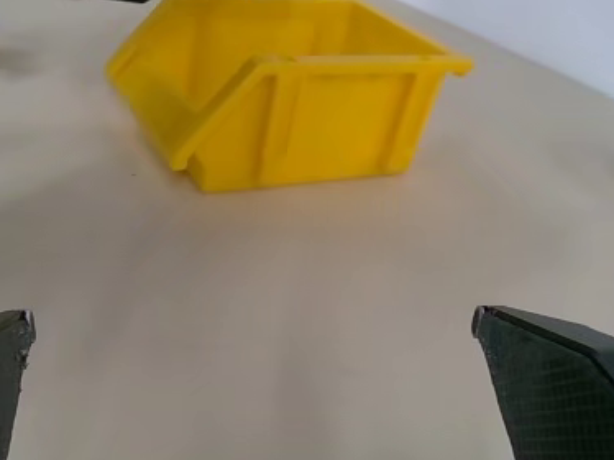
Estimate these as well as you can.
Tell me how far it is between the spot at <0, 395> and the spot at <232, 163>. In m, please. A rough figure will do.
=> Around 0.26 m.
Estimate how far from the lens the spot at <225, 184> is. In m, please. A rough figure will do.
=> Around 0.35 m.
Measured from the camera, is the spot at <358, 165> farther than the spot at <0, 395>? Answer yes or no.
=> Yes.
camera to the spot at <232, 163> distance pls
In m, please. A rough figure will do.
=> Around 0.34 m.
From this vantage point, how far off is the spot at <403, 104>? In m, please. A rough figure will do.
=> Around 0.38 m.
